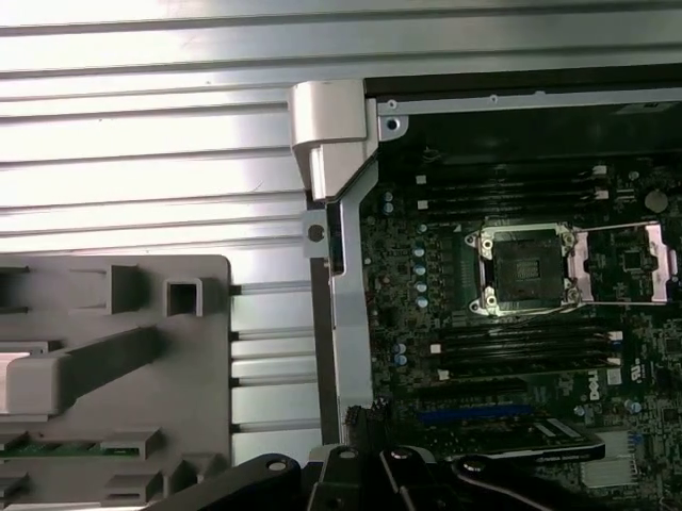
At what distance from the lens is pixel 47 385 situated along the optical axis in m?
0.218

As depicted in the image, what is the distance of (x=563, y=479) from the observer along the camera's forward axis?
349 mm

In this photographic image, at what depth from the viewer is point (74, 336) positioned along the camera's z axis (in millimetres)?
357

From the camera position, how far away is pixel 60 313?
357 millimetres

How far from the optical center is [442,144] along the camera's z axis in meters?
0.288

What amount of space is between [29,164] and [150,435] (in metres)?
0.258

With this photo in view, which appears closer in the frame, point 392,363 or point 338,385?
point 338,385

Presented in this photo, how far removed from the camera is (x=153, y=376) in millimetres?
357

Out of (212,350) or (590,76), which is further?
(212,350)

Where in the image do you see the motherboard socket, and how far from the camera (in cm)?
(528, 269), 35.0 cm

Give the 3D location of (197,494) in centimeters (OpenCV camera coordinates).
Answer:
(-3.1, 5.0, 9.0)

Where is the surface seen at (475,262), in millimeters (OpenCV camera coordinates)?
(113, 1, 351)

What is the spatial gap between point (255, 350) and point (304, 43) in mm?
274

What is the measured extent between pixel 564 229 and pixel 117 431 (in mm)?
414

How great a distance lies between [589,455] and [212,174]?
14.11 inches

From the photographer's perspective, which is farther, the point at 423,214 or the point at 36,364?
the point at 423,214

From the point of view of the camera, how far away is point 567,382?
0.351 m

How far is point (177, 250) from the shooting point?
367 mm
